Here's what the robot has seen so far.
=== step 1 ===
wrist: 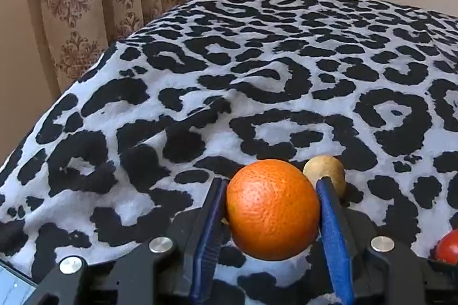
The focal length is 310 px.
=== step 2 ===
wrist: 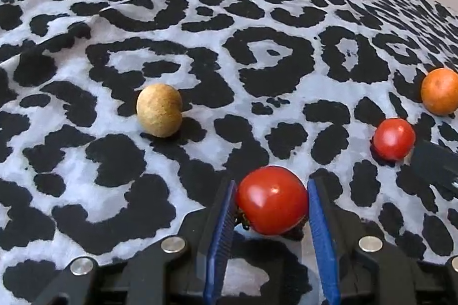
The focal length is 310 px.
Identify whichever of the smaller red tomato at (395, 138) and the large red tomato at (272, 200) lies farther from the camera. the smaller red tomato
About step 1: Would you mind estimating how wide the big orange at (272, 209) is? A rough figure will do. about 33 millimeters
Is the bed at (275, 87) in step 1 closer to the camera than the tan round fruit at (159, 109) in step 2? no
